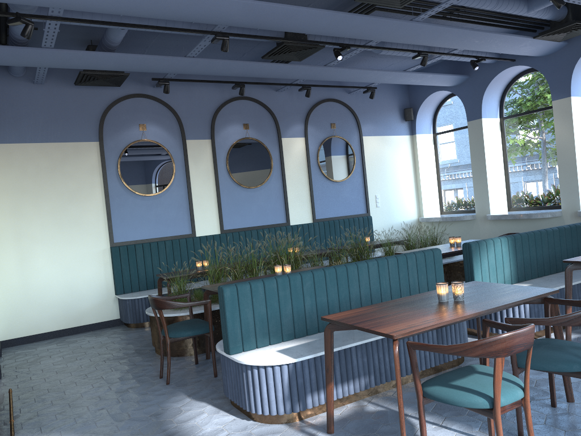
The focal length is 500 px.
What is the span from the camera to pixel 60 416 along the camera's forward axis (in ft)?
13.1

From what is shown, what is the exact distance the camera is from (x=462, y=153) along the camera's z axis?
32.4 feet

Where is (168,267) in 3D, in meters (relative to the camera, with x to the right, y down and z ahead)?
(-1.86, 0.75, 7.64)

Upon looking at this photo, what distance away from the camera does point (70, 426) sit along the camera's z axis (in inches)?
149

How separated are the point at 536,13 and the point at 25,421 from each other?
23.2 feet

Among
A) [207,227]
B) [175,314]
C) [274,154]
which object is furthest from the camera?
[274,154]

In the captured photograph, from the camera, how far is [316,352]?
348cm

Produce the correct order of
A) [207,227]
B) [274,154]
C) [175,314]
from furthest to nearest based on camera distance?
[274,154] > [207,227] > [175,314]

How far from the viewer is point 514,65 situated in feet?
26.8

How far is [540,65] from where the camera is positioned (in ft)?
25.5

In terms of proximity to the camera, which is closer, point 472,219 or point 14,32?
point 14,32

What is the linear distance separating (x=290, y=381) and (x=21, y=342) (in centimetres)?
488

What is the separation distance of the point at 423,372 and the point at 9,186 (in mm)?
5730

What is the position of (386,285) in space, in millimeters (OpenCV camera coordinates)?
(832, 582, 4352)

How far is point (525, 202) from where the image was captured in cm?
878

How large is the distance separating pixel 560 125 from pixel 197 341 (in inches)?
243

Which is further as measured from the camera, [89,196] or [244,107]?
[244,107]

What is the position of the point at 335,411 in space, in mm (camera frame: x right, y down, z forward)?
(316, 1370, 3567)

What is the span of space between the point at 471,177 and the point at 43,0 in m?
7.91

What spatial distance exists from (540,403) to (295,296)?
1.83 m

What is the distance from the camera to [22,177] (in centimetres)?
677

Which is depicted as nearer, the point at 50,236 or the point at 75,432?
the point at 75,432

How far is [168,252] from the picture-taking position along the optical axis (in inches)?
301
